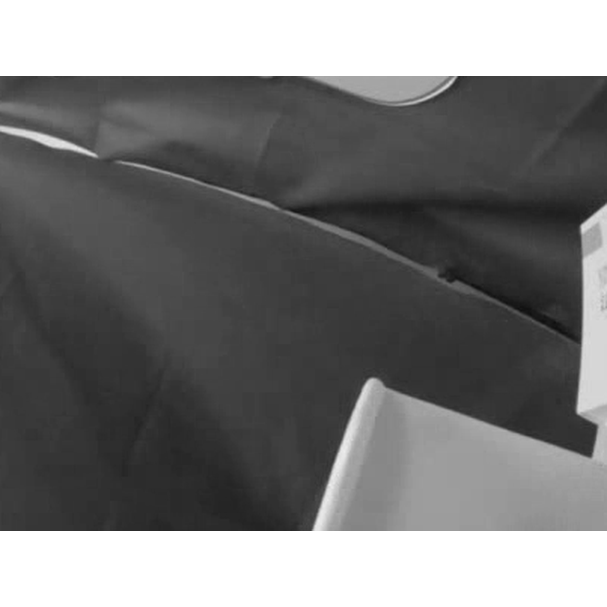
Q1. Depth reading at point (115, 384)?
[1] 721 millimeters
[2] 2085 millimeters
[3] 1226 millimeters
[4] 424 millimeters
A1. [1] 721 millimeters

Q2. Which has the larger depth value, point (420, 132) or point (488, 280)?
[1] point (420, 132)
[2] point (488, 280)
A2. [2] point (488, 280)

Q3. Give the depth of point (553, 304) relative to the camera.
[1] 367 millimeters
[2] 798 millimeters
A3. [2] 798 millimeters

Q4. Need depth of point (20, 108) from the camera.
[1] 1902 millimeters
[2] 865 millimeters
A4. [2] 865 millimeters

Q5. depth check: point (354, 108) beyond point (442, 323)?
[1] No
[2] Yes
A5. [1] No

